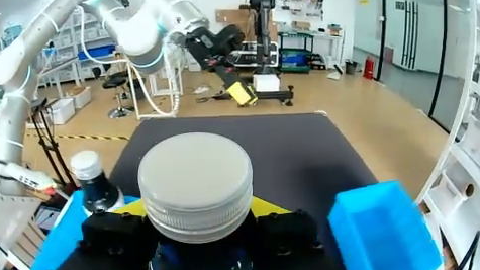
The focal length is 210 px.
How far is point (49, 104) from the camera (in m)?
1.053
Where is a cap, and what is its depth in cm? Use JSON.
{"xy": [196, 185], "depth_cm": 7.2}
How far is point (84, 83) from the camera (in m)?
3.979
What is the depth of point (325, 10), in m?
3.799
